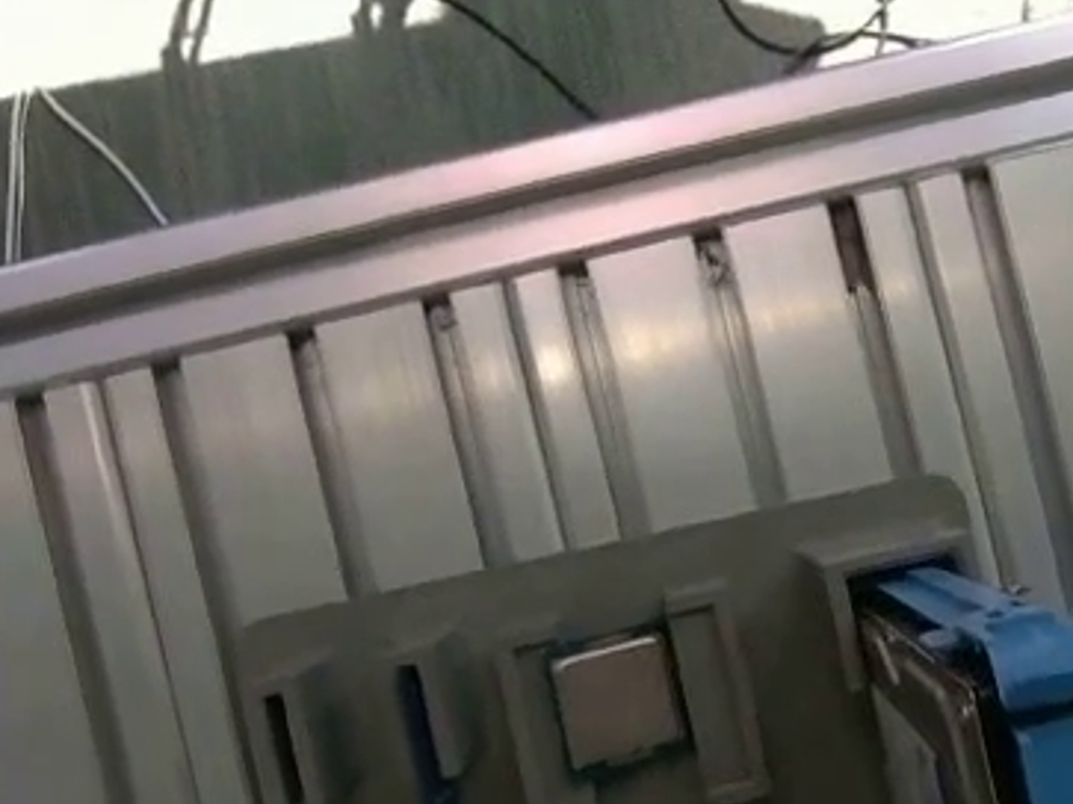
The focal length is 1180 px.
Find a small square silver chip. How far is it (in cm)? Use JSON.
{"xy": [616, 702], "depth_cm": 31.7}
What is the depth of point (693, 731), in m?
0.32
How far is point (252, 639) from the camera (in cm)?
32.5
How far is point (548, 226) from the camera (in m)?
0.34
